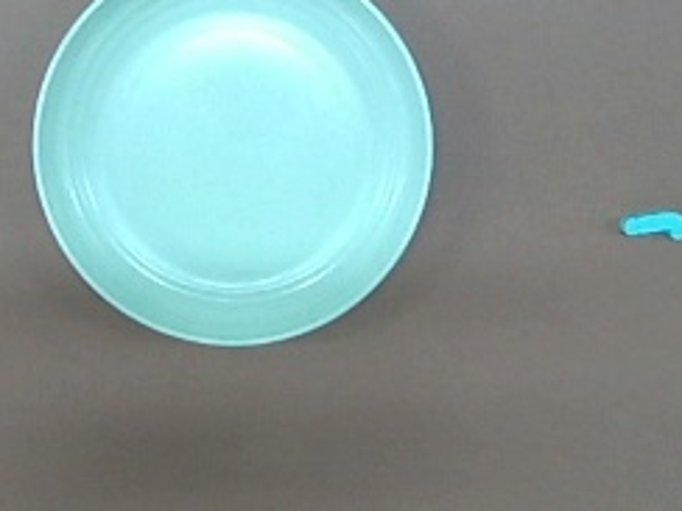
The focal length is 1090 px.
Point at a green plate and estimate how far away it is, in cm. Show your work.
Pixel: (233, 107)
Opposite edges: (34, 146), (431, 146)
Apparent span = 431 - 34 = 397 px
Real span ~ 19.6 cm
Distance from the camera = focal length * real span / apparent span = 1090 * 19.6 / 397 = 53.8 cm
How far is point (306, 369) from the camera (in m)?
0.582
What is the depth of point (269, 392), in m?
0.585
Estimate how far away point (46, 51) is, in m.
0.550
